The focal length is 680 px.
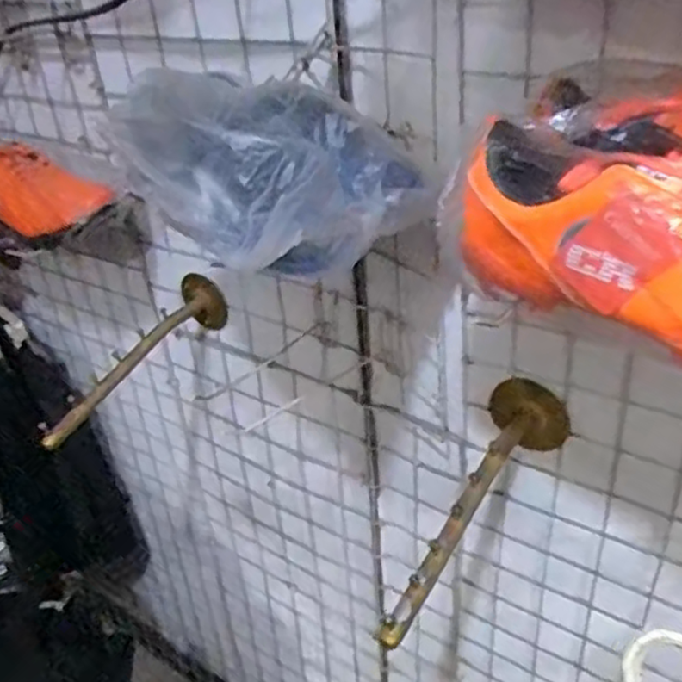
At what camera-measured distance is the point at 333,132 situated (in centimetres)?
46.0

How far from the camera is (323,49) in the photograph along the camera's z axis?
532 millimetres

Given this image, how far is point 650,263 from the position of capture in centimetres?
31.6

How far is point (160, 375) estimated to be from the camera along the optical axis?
38.28 inches

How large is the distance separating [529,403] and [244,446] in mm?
439

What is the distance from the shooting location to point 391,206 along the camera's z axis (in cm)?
44.5

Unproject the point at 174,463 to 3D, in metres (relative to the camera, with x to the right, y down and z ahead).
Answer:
(-0.267, 0.197, 1.082)

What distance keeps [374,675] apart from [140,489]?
1.633 ft

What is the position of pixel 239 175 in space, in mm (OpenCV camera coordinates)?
(-63, -103, 419)

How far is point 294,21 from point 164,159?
19.8cm

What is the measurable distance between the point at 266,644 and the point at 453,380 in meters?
0.786

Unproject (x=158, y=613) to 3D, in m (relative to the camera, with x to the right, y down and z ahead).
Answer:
(-0.381, 0.568, 1.407)

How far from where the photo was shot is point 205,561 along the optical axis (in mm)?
1186

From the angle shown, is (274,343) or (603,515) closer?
(603,515)

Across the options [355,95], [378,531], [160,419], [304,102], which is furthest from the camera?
[160,419]

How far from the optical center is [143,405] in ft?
3.364

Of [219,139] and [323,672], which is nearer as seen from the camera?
[219,139]

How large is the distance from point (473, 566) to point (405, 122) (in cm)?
50.5

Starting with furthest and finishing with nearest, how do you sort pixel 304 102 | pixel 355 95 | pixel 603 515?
pixel 603 515, pixel 355 95, pixel 304 102

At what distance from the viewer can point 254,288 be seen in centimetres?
76.4

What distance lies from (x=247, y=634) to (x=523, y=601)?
2.260 feet

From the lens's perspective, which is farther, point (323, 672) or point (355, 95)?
point (323, 672)

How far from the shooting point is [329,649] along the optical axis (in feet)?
3.501
